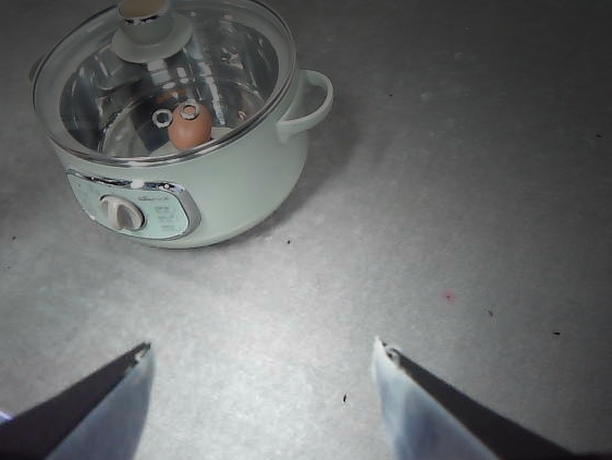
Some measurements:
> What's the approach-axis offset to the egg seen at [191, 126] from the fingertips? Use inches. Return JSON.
{"answer_in": 14.0}
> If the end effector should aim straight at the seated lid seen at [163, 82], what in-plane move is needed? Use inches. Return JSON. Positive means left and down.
{"left_in": 4.4, "down_in": -2.3}
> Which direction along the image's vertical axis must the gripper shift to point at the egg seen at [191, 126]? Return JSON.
{"answer": "up"}
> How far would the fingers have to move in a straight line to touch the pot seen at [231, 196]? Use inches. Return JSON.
{"answer_in": 12.1}
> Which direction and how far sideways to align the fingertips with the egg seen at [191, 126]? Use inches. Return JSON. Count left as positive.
{"left_in": 2.9}
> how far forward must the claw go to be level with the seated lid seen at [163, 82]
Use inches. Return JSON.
{"answer_in": 16.9}
